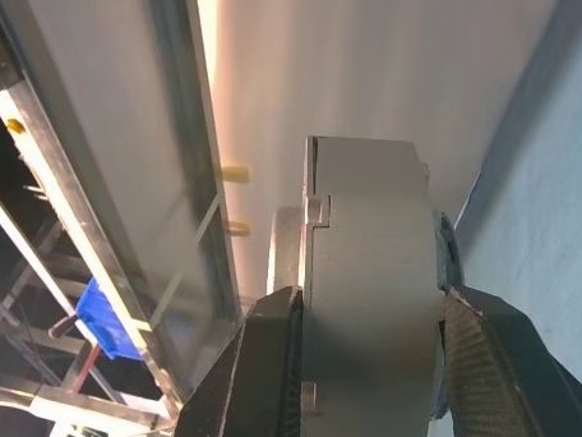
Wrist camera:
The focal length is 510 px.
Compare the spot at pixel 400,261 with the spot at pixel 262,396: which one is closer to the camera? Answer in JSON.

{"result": "spot at pixel 262,396"}

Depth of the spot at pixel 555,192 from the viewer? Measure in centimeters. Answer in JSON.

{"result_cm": 38.1}

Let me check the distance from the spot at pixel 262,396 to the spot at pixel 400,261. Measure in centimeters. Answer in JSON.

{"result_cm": 4.2}

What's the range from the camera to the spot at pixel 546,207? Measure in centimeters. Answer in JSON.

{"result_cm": 39.5}

